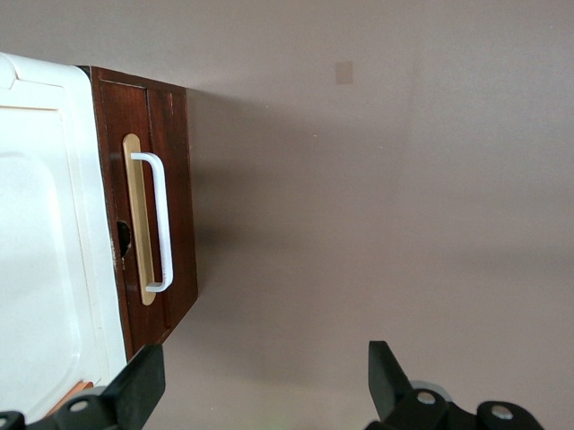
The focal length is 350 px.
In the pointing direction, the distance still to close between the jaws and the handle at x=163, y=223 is 25.2 centimeters.
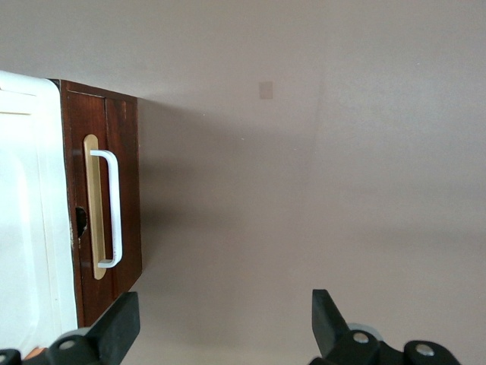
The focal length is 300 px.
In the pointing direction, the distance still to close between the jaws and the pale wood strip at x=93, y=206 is 23.9 centimeters.
